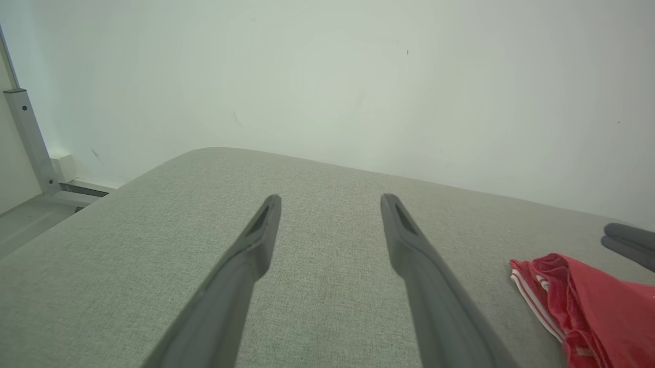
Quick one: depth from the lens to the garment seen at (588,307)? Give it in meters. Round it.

0.20 m

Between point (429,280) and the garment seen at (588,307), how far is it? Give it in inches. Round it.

10 in

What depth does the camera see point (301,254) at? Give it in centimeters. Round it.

27 cm

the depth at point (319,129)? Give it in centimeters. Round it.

66 cm

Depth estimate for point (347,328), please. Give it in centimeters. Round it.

21 cm

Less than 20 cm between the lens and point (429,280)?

yes

